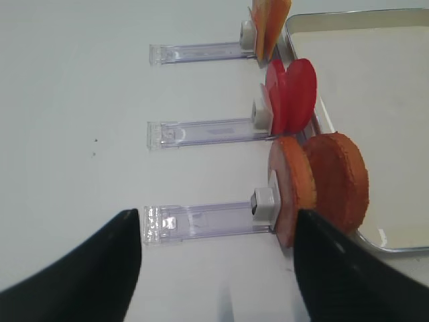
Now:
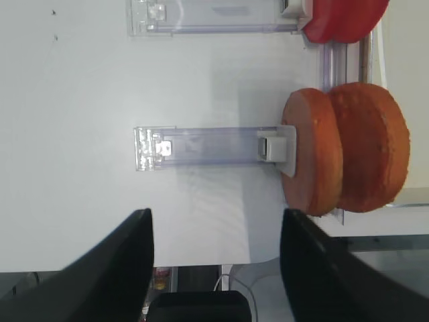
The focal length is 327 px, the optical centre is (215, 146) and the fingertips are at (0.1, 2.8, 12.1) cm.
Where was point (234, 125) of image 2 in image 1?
[230, 201]
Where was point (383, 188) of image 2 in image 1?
[352, 184]
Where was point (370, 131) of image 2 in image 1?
[328, 152]
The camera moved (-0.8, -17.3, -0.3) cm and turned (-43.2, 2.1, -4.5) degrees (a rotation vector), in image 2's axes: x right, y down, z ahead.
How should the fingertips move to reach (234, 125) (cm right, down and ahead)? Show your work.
In image 1: (230, 201)
Lens distortion: small
Corrected for the turn = (230, 201) rotated by (43.2, -2.1, 4.5) degrees = (225, -71)
Parallax in y = -71 - 125 = -196 px
Pixels from centre = -71 - 146 = -217 px
Depth = (focal length · move down - pixels from centre · move ahead) / parallax = (327 · (-17.3) - (-217) · (-0.3)) / (-196) = (-5657.1 - 65.1) / (-196) = -5722.2 / (-196) = 29.2 cm
Right of the camera = (x - centre x) · depth / focal length = (234 - 215) · 29.2 / 327 = 1.7 cm
Down from the camera = (y - centre y) · depth / focal length = (125 - 146) · 29.2 / 327 = -1.9 cm
Offset = (right, down, depth) - fingertips = (1.7, -1.9, 29.2) - (0.1, 2.8, 12.1) = (1.6, -4.7, 17.1) cm
Between the fingers? no
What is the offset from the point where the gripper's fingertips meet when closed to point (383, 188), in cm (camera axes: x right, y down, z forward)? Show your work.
In image 1: (352, 184)
Lens distortion: small
Corrected for the turn = (352, 184) rotated by (43.2, -2.1, 4.5) degrees = (373, -80)
Parallax in y = -80 - 188 = -268 px
Pixels from centre = -80 - 146 = -226 px
Depth = (focal length · move down - pixels from centre · move ahead) / parallax = (327 · (-17.3) - (-226) · (-0.3)) / (-268) = (-5657.1 - 67.8) / (-268) = -5724.9 / (-268) = 21.4 cm
Right of the camera ≈ 10.8 cm
Down from the camera ≈ 2.7 cm
Offset = (right, down, depth) - fingertips = (10.8, 2.7, 21.4) - (0.1, 2.8, 12.1) = (10.7, -0.1, 9.3) cm
Between the fingers? no
